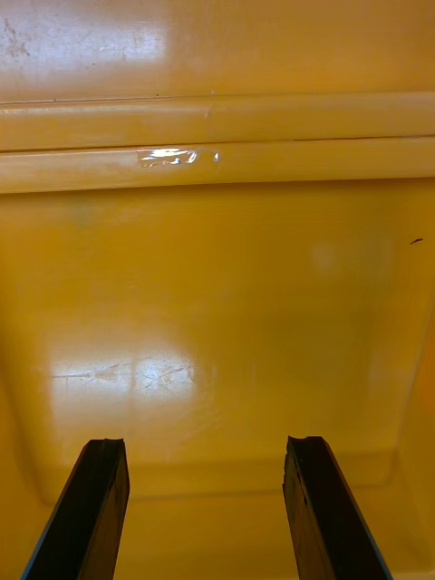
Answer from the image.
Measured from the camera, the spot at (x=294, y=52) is 178 millimeters away.
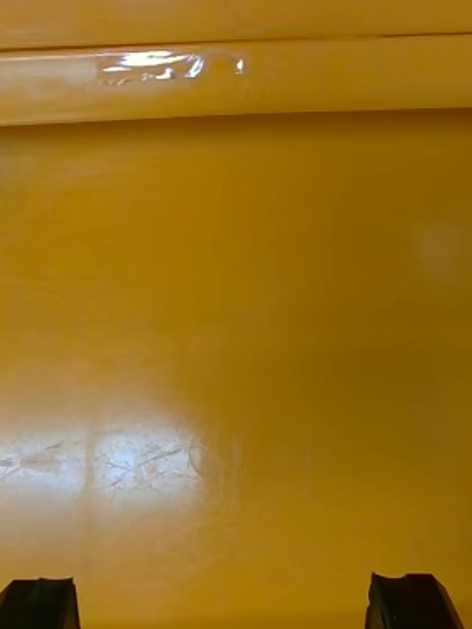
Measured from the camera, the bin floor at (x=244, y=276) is 223 millimeters away.
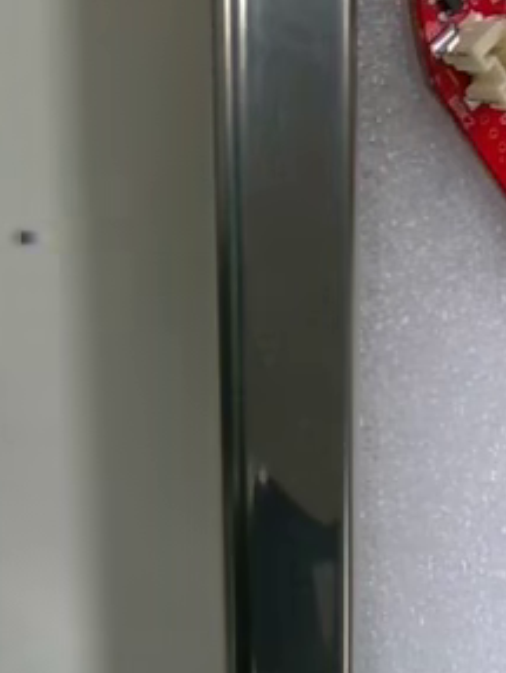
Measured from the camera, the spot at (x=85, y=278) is 114 millimeters away.
